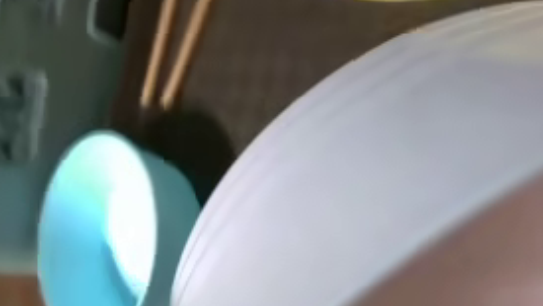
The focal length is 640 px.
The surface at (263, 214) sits 0.085 m from the camera.
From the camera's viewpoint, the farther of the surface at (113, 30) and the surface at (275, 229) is the surface at (113, 30).
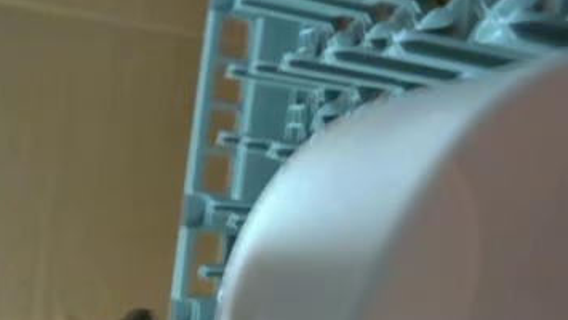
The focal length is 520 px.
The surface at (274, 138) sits 0.468 m from the camera.
